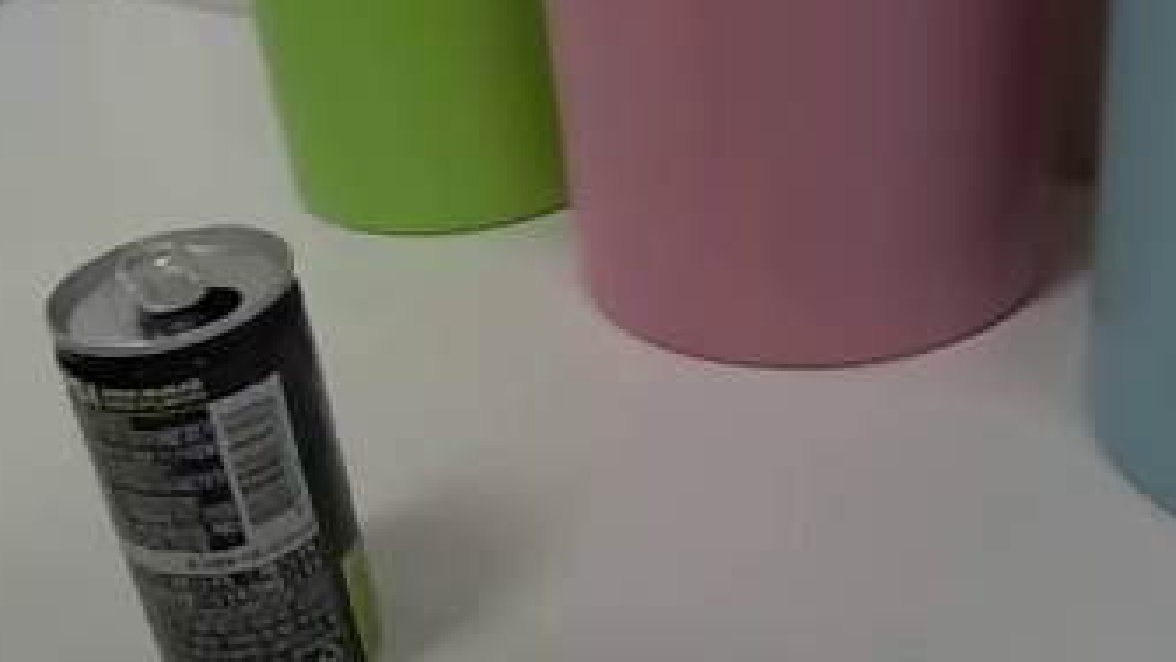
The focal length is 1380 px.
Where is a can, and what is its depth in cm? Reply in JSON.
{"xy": [197, 394], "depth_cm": 26.7}
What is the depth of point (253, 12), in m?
0.528
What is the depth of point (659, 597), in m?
0.332
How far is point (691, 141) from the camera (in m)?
0.382
